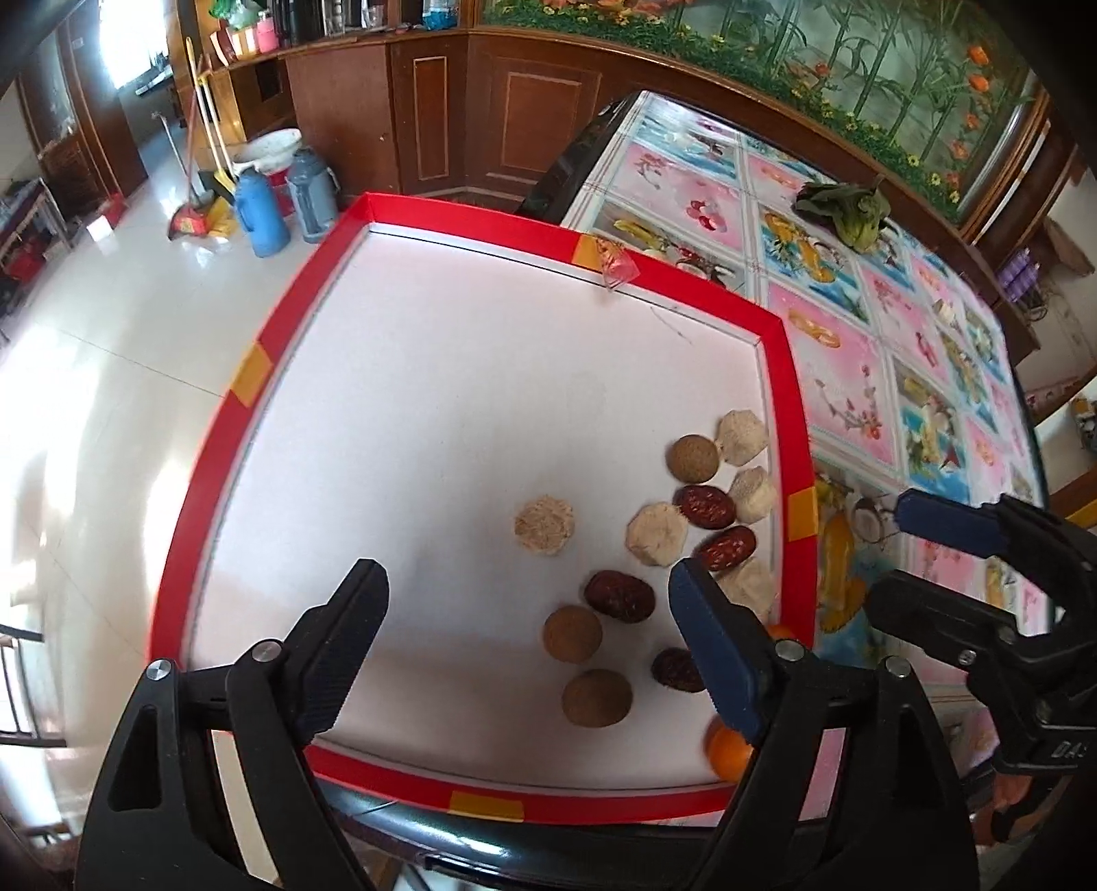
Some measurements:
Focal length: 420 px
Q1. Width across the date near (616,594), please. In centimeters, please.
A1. 1.8

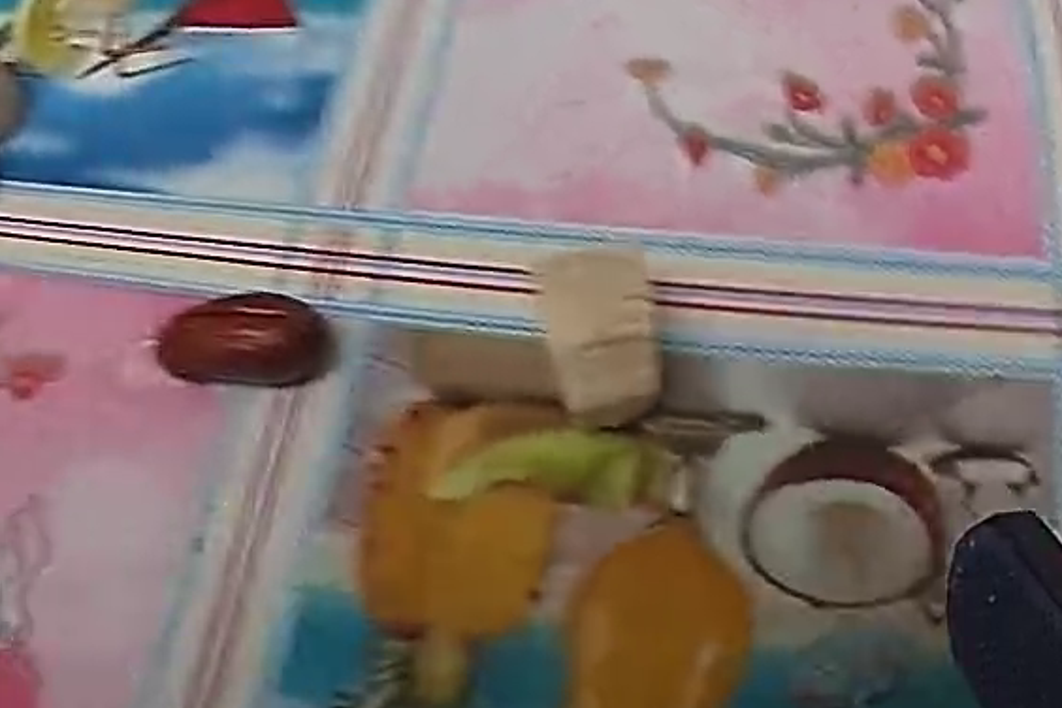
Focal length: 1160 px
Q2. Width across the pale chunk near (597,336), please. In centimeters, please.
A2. 1.8

